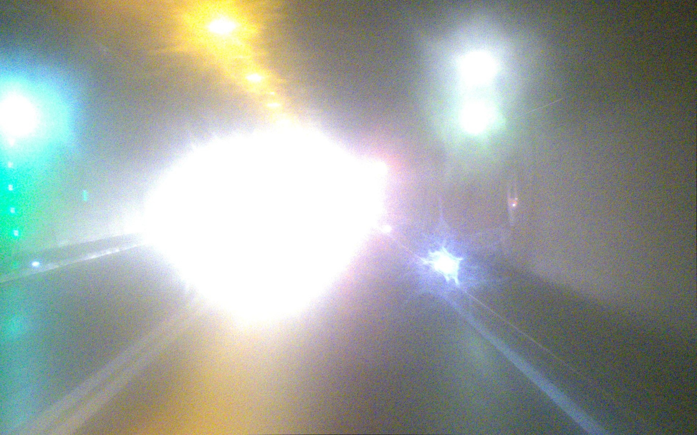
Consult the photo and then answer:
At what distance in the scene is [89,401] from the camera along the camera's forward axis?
30.3 ft

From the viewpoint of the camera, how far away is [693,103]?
11807mm

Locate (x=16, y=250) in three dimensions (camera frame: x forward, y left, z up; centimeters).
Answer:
(2677, 710, -81)

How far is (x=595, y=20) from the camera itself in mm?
15722

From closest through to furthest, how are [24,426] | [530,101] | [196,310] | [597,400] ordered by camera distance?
[24,426]
[597,400]
[196,310]
[530,101]

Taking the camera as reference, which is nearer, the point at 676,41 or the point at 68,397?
the point at 68,397

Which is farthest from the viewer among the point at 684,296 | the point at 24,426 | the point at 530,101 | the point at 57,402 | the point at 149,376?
the point at 530,101

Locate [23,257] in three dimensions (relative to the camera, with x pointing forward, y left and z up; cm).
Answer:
(2664, 691, -94)

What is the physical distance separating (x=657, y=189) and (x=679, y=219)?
959mm

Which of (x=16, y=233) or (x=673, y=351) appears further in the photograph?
(x=16, y=233)

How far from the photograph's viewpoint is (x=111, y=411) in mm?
8824

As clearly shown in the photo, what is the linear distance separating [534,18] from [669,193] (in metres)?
6.98

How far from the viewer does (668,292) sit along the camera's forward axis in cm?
1277

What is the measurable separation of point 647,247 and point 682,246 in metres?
1.62

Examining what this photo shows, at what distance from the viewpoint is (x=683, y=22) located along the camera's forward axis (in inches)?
473

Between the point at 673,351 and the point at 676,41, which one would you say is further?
the point at 676,41

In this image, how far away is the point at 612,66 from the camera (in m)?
15.1

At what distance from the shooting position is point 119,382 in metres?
10.0

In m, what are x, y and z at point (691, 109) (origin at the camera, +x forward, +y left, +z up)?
(12.16, -3.37, 1.01)

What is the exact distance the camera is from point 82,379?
397 inches

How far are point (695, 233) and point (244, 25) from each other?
14.6 meters

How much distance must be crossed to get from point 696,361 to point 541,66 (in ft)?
35.1

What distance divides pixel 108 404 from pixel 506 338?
5.35 meters
